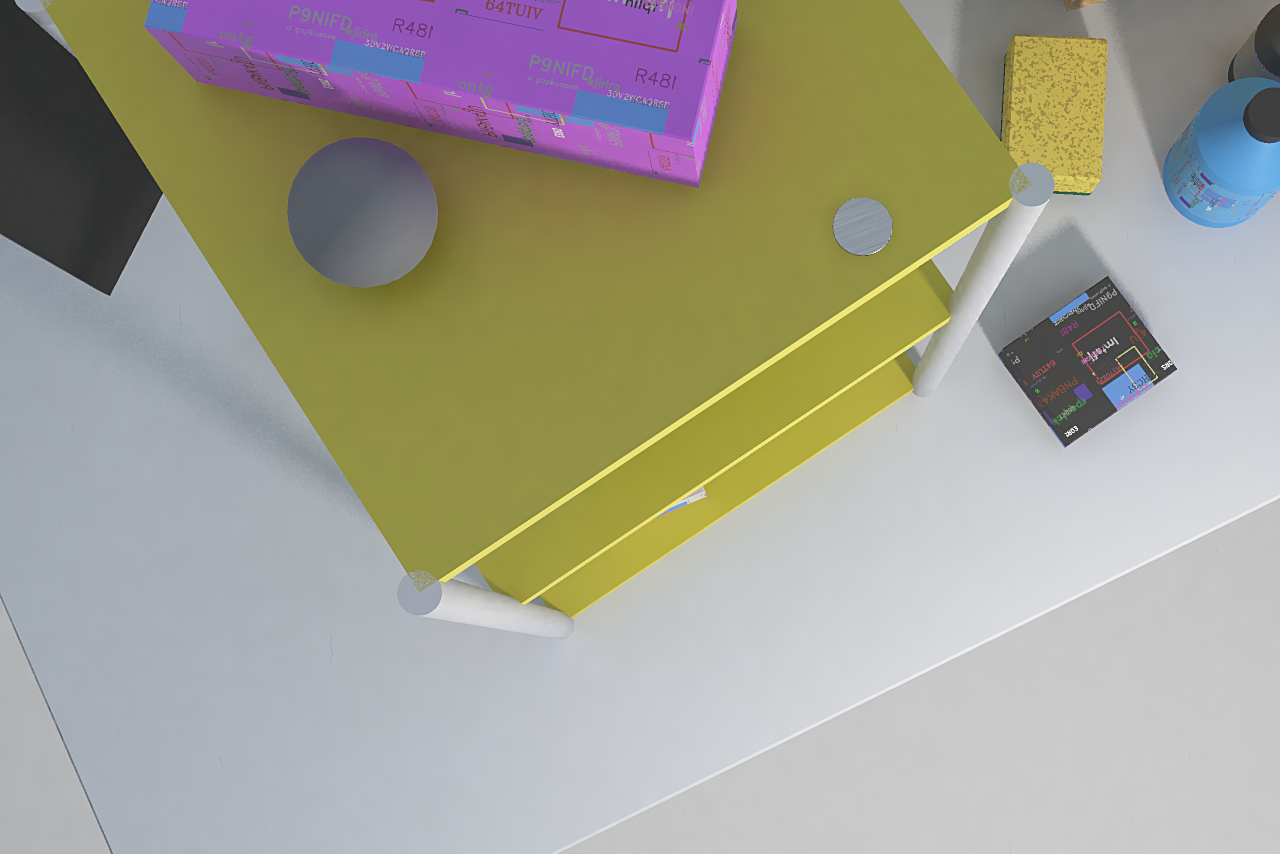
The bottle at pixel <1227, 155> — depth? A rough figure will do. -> approximately 1154 mm
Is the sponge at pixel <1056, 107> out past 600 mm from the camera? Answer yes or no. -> yes
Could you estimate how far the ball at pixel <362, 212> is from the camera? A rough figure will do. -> approximately 705 mm
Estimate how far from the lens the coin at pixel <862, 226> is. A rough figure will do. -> approximately 747 mm
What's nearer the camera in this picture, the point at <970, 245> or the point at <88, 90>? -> the point at <88, 90>
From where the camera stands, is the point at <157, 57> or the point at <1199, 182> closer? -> the point at <157, 57>
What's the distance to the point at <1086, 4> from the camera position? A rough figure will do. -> approximately 1283 mm
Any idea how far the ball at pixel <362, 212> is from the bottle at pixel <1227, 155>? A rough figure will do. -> approximately 644 mm
